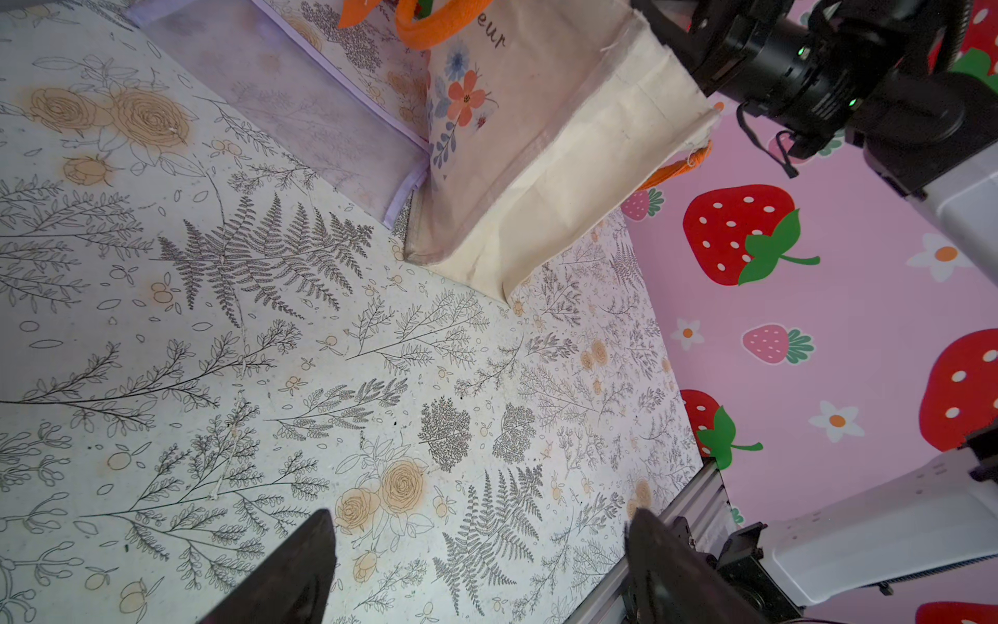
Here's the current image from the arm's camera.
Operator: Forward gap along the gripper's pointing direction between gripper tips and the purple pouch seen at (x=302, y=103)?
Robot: about 31.8 cm
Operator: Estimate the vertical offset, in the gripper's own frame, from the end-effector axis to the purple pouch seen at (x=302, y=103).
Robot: 11.3 cm up
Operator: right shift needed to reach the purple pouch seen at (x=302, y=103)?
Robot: nope
